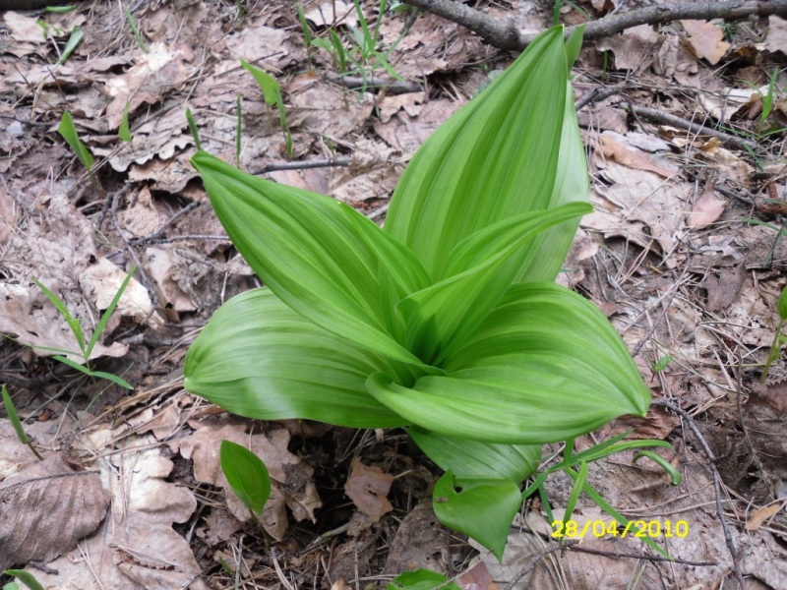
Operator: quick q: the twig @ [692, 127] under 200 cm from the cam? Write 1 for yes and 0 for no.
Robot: 1
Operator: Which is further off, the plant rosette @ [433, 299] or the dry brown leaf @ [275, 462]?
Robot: The dry brown leaf, I'd say.
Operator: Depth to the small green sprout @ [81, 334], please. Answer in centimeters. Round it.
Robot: 60 cm or so.
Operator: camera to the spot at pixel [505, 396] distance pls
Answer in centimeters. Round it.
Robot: About 43 cm.
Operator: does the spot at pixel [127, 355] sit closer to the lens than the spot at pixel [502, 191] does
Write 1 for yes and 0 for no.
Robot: 0
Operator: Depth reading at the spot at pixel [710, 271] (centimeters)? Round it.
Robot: That's 69 cm.
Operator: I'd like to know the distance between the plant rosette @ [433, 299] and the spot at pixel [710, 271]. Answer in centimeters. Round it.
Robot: They're about 34 cm apart.
